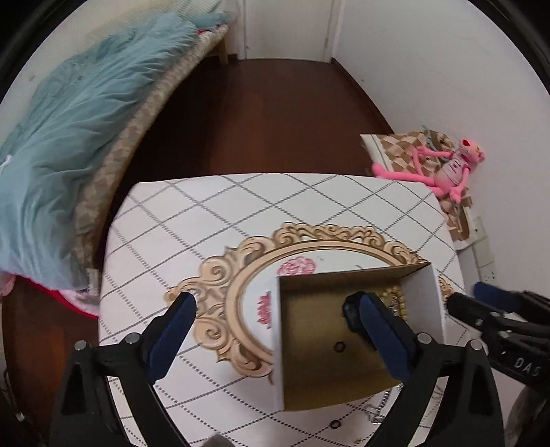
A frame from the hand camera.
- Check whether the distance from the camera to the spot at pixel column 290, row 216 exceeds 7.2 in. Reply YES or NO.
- YES
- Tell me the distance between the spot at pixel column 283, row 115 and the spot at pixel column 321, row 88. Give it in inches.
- 21.4 in
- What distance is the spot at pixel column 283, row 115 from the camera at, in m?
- 1.081 m
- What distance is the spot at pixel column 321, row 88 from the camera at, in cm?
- 128.7 cm
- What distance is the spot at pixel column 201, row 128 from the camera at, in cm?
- 100.7 cm
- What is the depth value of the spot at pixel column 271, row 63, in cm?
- 151.3 cm
